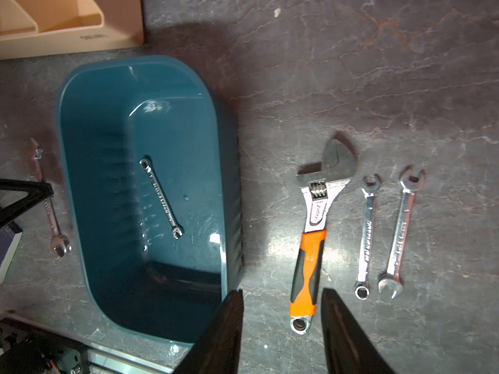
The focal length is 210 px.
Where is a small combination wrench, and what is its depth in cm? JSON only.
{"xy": [371, 187], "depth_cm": 20.1}
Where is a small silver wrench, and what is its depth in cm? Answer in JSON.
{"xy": [412, 183], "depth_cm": 19.0}
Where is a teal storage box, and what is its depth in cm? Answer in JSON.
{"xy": [138, 108], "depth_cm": 24.3}
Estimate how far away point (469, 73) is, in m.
0.171
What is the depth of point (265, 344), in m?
0.263
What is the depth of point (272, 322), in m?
0.255
